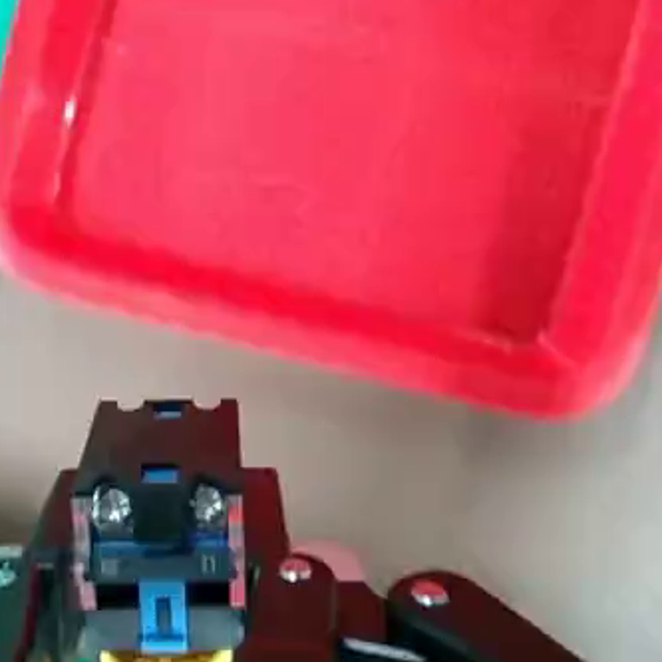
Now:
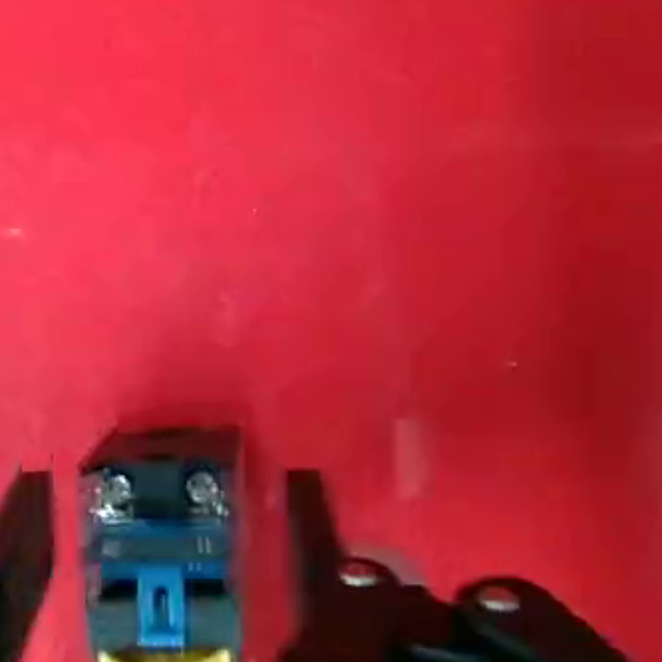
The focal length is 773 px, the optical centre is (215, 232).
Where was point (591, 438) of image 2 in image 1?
[555, 58]
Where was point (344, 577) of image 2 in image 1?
on the gripper
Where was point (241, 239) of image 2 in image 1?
out of view
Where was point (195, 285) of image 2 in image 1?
out of view
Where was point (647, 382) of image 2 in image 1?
[593, 36]
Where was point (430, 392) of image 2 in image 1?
[478, 13]
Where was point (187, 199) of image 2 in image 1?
out of view
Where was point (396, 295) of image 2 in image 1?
out of view
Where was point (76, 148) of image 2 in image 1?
out of view
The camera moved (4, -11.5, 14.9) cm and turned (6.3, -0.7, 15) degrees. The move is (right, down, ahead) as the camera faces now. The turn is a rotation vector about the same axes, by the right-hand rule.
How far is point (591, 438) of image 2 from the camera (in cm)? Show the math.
Match in image 1: (555, 58)
Lens distortion: small
Without the rotation = (555, 58) rotated by (-6.3, 0.7, -15) degrees = (513, 63)
Disparity in y = 63 - 438 = -375 px
Pixels from centre = 63 - 232 = -169 px
Depth = (focal length · move down - pixels from centre · move ahead) / disparity = (773 · (-11.5) - (-169) · 14.9) / (-375) = (-8889.5 - (-2518.1)) / (-375) = -6371.4 / (-375) = 17.0 cm
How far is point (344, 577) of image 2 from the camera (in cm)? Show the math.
Match in image 1: it moves with the camera, so can't triangulate
Depth by eye ≈ 10.8 cm
